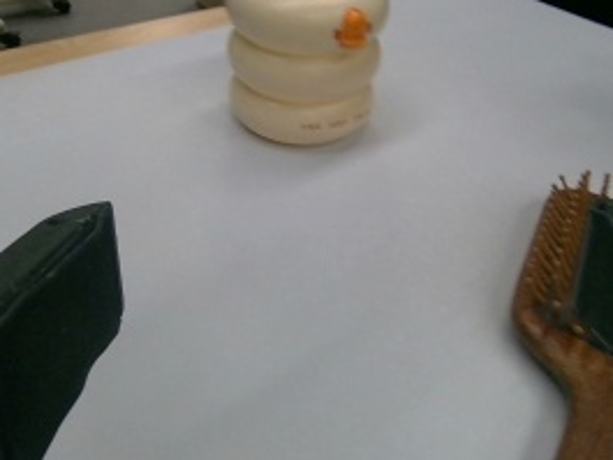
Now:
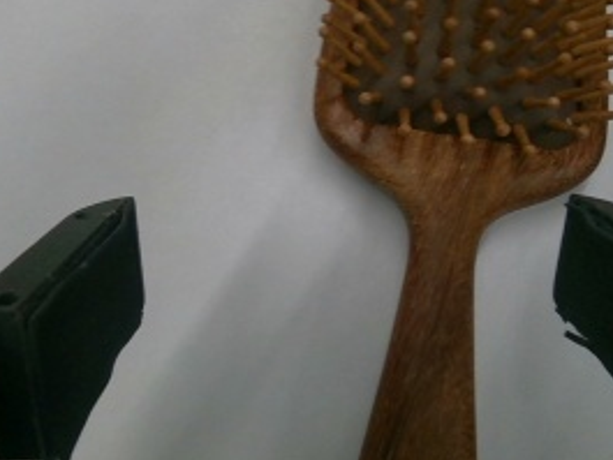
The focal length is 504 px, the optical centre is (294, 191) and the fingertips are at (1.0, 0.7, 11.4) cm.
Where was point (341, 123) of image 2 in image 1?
[530, 321]
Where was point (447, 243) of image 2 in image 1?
[599, 410]
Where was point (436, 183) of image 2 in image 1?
[591, 373]
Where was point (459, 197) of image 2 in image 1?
[607, 386]
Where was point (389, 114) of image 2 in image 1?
[563, 324]
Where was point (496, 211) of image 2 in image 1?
out of view
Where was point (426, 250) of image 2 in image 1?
[583, 410]
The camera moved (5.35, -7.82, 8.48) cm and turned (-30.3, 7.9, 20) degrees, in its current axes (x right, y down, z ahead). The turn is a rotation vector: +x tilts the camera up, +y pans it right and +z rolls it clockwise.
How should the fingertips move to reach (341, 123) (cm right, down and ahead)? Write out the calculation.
Same point in image 1: (530, 321)
Lens distortion: small
With the camera's turn undone = (530, 321) rotated by (30.3, -7.9, -20) degrees = (441, -24)
Parallax in y = -24 − 123 = -147 px
Pixels from centre = -24 − 191 = -215 px
Depth = (focal length × move down − pixels from centre × move ahead) ÷ parallax = (504 × (-7.82) − (-215) × 8.48) ÷ (-147) = (-3941.28 − (-1823.2)) ÷ (-147) = -2118.08 ÷ (-147) = 14.4 cm
Right of the camera = (x − centre x) × depth ÷ focal length = (341 − 294) × 14.4 ÷ 504 = 1.3 cm
Down from the camera = (y − centre y) × depth ÷ focal length = (123 − 191) × 14.4 ÷ 504 = -1.9 cm
From the fingertips = (right, down, depth) − fingertips = (1.3, -1.9, 14.4) − (1.0, 0.7, 11.4) = (0.3, -2.6, 3.0) cm
Between the fingers? no
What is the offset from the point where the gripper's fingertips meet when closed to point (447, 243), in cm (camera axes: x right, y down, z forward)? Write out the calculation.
Same point in image 1: (599, 410)
Lens distortion: small
With the camera's turn undone = (599, 410) rotated by (30.3, -7.9, -20) degrees = (510, 37)
Parallax in y = 37 − 243 = -206 px
Pixels from centre = 37 − 191 = -154 px
Depth = (focal length × move down − pixels from centre × move ahead) ÷ parallax = (504 × (-7.82) − (-154) × 8.48) ÷ (-206) = (-3941.28 − (-1305.92)) ÷ (-206) = -2635.36 ÷ (-206) = 12.8 cm
Right of the camera = (x − centre x) × depth ÷ focal length = (447 − 294) × 12.8 ÷ 504 = 3.9 cm
Down from the camera = (y − centre y) × depth ÷ focal length = (243 − 191) × 12.8 ÷ 504 = 1.3 cm
From the fingertips = (right, down, depth) − fingertips = (3.9, 1.3, 12.8) − (1.0, 0.7, 11.4) = (2.9, 0.6, 1.4) cm
Between the fingers? maybe
